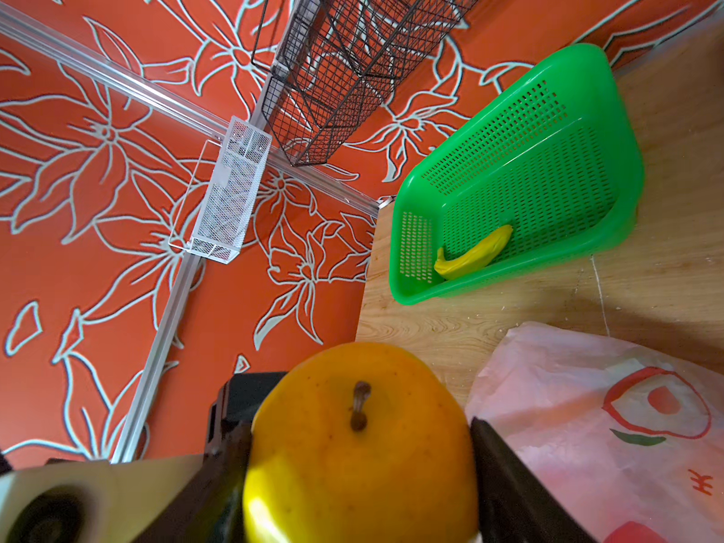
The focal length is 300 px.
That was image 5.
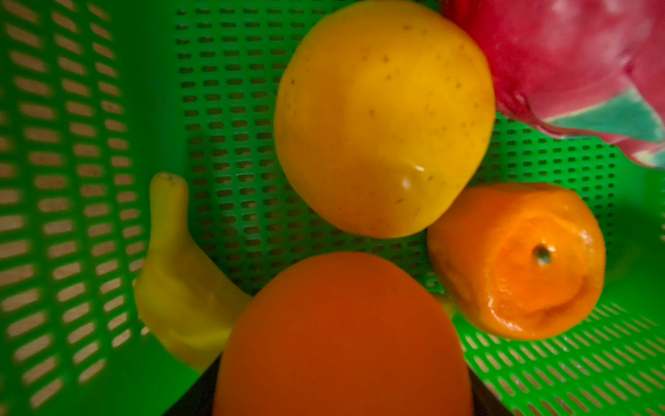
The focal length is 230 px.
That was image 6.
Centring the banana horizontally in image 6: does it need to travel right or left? Right
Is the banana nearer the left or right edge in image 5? Right
